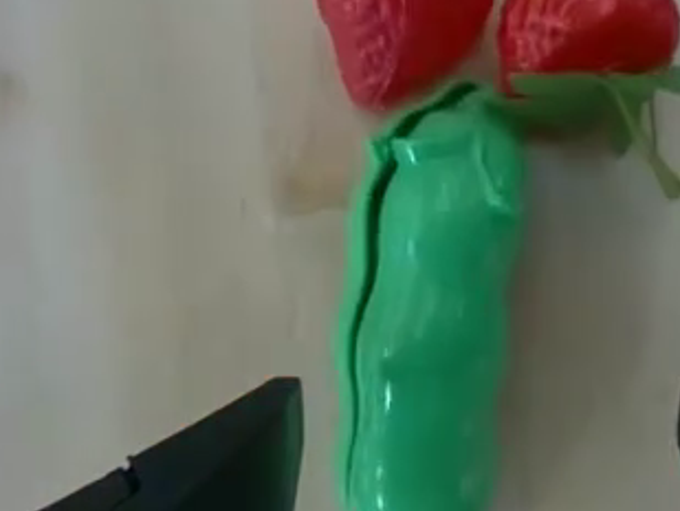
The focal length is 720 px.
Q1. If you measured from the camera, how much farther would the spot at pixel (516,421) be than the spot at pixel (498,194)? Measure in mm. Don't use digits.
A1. twenty-one millimetres

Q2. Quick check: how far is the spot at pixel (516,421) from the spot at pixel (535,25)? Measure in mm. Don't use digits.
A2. seventy-six millimetres

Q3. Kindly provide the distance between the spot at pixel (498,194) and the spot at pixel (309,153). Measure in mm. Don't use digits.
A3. forty-four millimetres

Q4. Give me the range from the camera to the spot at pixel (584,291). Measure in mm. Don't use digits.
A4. one hundred thirty-nine millimetres

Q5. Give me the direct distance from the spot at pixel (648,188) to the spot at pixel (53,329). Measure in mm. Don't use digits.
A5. one hundred twenty-five millimetres

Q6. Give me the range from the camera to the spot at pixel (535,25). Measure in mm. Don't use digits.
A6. one hundred seventeen millimetres

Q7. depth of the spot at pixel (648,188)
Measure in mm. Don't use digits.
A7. one hundred thirty-seven millimetres

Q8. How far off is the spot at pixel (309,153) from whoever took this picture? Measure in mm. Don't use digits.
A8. one hundred forty-eight millimetres

